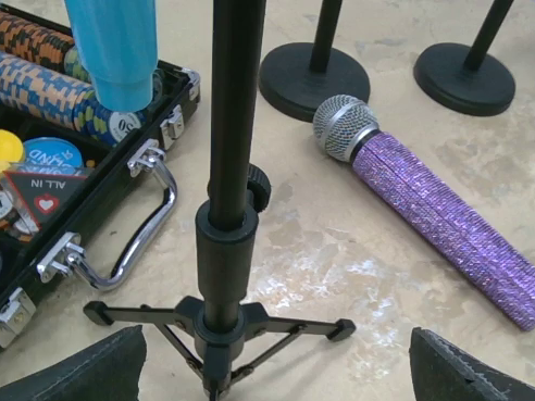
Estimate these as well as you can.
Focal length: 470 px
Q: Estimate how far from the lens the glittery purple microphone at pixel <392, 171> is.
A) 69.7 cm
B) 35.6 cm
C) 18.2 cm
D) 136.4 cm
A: B
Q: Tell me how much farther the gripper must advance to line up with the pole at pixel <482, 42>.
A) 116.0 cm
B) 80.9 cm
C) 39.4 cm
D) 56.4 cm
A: C
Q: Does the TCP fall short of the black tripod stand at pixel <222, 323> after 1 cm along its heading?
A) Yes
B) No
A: A
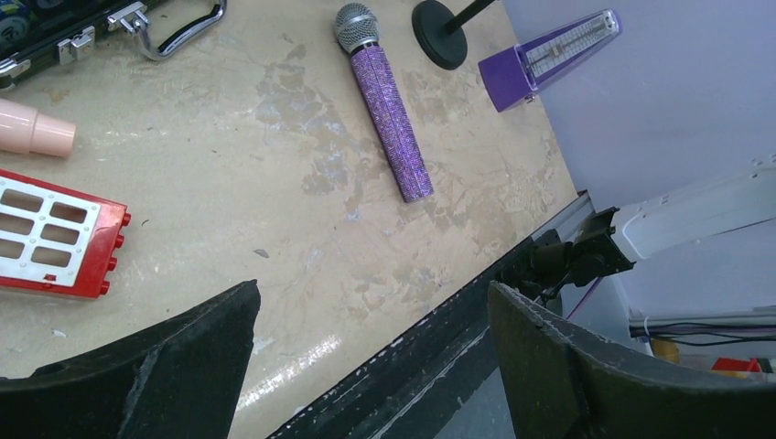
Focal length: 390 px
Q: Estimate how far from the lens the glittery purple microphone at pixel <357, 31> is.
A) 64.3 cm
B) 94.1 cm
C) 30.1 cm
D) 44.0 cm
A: D
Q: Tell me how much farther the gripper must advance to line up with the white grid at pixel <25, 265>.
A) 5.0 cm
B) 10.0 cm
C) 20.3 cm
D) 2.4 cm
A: A
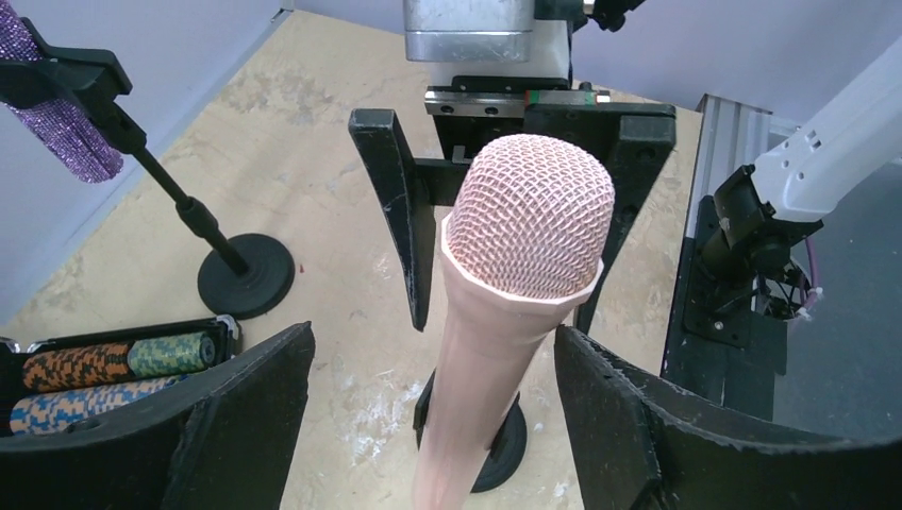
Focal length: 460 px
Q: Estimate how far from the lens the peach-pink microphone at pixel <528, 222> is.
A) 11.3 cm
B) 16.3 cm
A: A
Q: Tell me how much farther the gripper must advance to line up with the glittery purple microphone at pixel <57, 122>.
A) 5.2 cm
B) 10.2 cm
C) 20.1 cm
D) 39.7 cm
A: C
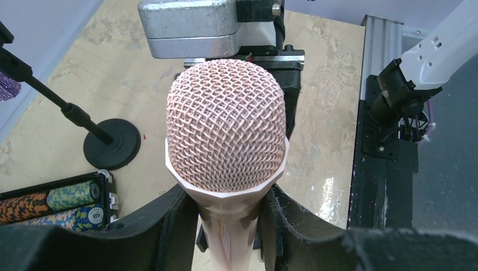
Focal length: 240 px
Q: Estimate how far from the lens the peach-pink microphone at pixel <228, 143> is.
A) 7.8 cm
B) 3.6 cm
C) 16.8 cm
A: A
